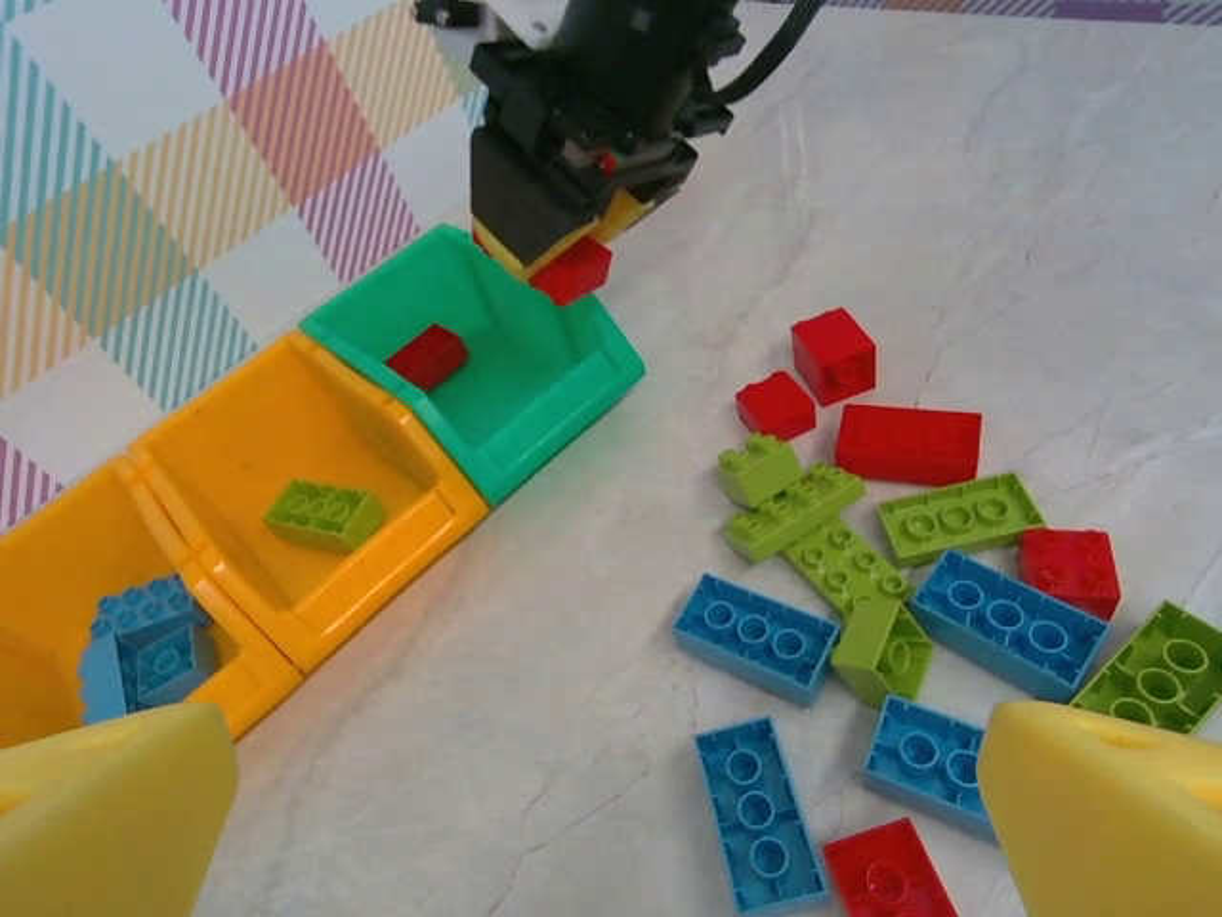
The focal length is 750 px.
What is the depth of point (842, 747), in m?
0.296
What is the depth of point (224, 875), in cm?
32.9
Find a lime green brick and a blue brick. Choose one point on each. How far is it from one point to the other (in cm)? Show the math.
Lime green brick: pixel (757, 533), depth ~ 34.5 cm
Blue brick: pixel (770, 644), depth ~ 31.8 cm
Difference across the image ~ 4.4 cm
Depth difference = 34.5 - 31.8 = 2.7 cm
Straight-line distance = sqrt(difference across the image**2 + depth difference**2) = sqrt(4.4**2 + 2.7**2) = 5.2 cm
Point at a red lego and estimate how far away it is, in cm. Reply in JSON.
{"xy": [884, 874], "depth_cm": 24.7}
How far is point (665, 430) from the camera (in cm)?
43.3
